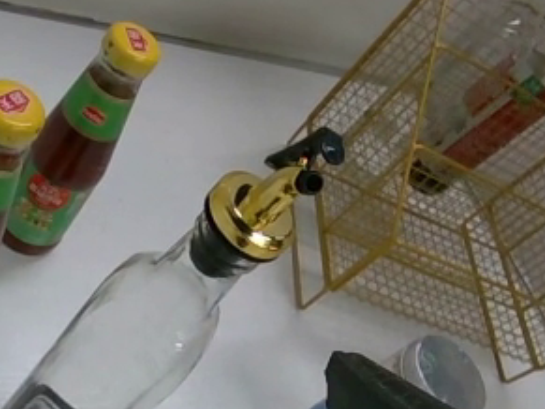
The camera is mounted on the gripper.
Depth of the surface at (244, 104) from the viewer? Report lengths in inches. Tell me briefly.
The camera is 31.4 inches from the surface at (244, 104).
How far into the scene is the surface at (456, 325), counting from the camera? Report lengths in inches. Tell me briefly.
Roughly 30.4 inches.
What's the distance from my viewpoint to the surface at (347, 321)? Report lengths in inches. Tell me briefly.
Depth: 26.7 inches.
I need to know if the surface at (15, 340) is closer than 50 inches to the camera.
Yes.
In the actual world, the surface at (143, 190) is how far from the surface at (15, 340)? Report lengths in inches. Tell me briefly.
Straight line: 7.8 inches.
